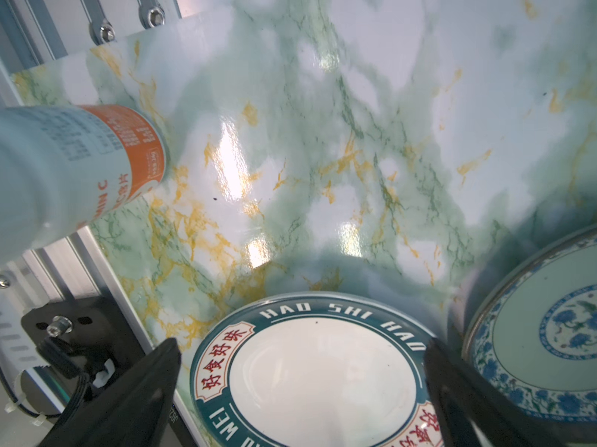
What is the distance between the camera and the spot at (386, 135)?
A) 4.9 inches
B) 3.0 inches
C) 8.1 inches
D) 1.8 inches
A
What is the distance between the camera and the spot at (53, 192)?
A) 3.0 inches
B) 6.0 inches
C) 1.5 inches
A
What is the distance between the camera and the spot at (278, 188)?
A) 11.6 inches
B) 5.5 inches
B
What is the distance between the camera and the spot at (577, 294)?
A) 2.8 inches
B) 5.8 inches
B
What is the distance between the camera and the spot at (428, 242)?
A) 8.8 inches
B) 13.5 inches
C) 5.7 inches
C
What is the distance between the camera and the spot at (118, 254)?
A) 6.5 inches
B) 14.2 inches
A
